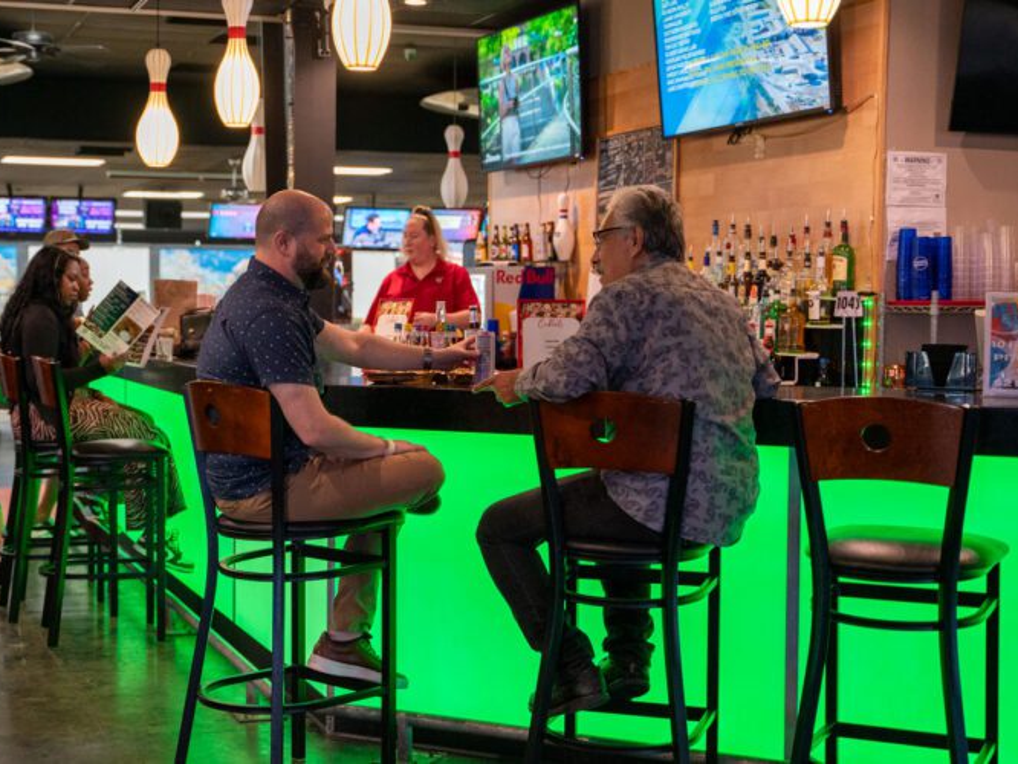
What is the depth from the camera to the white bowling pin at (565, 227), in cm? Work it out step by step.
Opposite edges: (564, 193), (563, 261)
Physical size across the view ~ 37.2 cm
Size in pixels = sqrt((564 - 563)**2 + (261 - 193)**2) = 68 px
Focal length ~ 1340 px
Distance from the camera = focal length * physical size / size in pixels = 1340 * 37.2 / 68 = 733.1 cm
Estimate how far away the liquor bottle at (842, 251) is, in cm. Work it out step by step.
Opposite edges: (842, 219), (842, 290)
Physical size across the view ~ 28.6 cm
Size in pixels = 290 - 219 = 71 px
Distance from the camera = focal length * physical size / size in pixels = 1340 * 28.6 / 71 = 539.8 cm
